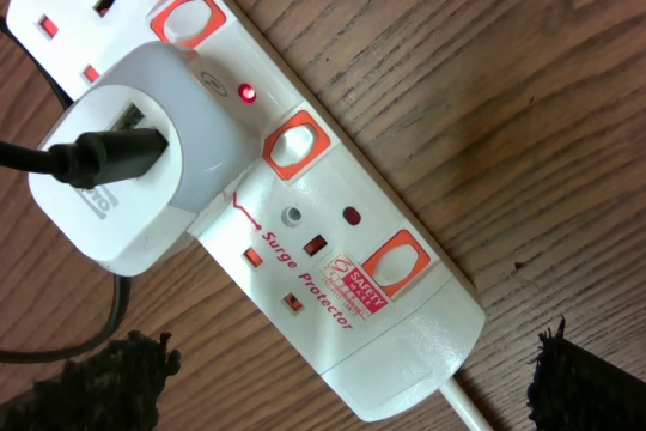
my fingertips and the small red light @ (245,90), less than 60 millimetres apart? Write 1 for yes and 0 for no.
0
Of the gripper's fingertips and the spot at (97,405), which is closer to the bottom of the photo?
the spot at (97,405)
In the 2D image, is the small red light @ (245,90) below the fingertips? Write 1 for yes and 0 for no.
0
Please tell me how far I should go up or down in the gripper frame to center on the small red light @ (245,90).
up by 55 millimetres
